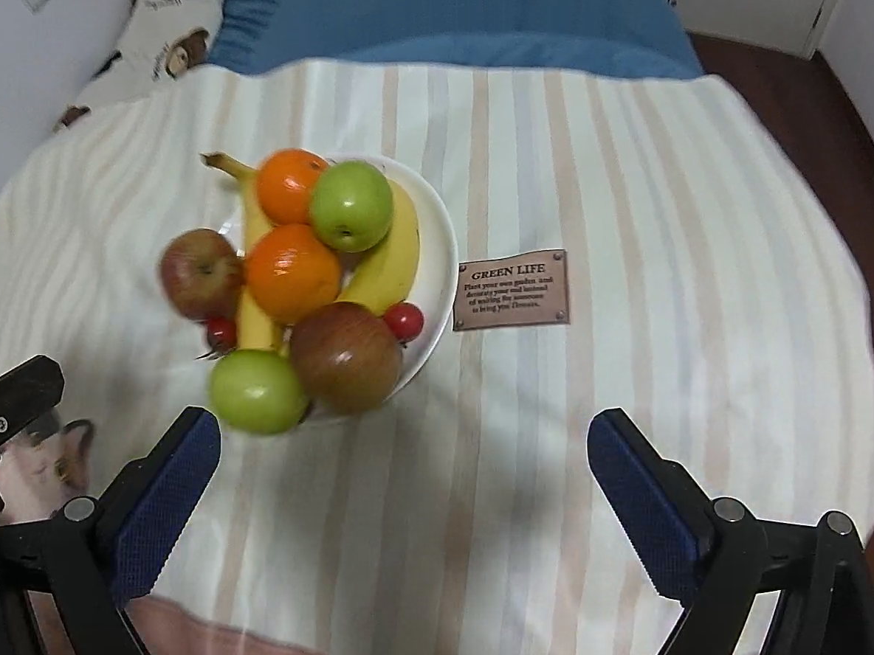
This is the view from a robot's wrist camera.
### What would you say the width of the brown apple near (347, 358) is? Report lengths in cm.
5.6

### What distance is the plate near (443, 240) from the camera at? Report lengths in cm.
29.3

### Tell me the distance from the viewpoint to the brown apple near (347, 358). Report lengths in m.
0.225

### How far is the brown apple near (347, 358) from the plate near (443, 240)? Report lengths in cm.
10.8

